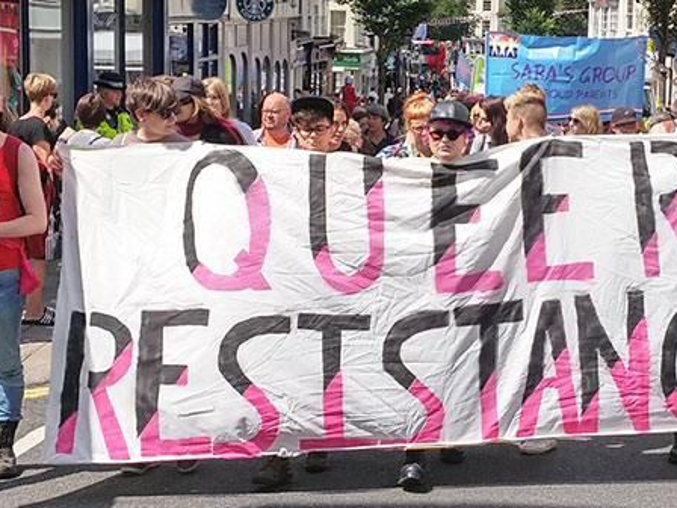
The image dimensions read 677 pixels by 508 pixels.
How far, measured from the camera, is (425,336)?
252 inches

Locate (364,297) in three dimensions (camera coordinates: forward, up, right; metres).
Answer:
(6.40, -0.19, 0.12)

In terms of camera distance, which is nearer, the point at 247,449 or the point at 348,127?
the point at 247,449

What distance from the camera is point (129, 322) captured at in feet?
20.7

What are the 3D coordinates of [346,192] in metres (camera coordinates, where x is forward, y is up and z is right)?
(6.52, 0.28, 0.04)

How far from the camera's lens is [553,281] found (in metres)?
6.50

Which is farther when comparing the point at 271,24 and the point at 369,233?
the point at 271,24

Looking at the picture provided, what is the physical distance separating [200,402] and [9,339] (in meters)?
0.97

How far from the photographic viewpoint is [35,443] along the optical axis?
23.9 ft

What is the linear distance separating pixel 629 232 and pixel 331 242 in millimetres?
1396

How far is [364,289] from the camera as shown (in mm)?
6411

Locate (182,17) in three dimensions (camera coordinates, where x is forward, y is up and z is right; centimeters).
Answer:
(2337, 391, -258)

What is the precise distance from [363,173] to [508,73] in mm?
12374

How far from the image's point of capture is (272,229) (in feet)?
21.2

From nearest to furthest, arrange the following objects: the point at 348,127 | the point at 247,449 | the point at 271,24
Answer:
1. the point at 247,449
2. the point at 348,127
3. the point at 271,24

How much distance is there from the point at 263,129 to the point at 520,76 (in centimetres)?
1115

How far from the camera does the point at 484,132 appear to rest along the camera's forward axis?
8.50m

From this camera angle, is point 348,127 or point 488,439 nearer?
point 488,439

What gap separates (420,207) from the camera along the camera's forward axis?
257 inches

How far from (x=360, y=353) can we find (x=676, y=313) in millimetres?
1482

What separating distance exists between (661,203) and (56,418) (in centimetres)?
293

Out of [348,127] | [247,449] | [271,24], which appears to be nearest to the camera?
[247,449]

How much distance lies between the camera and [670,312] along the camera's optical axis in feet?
21.3
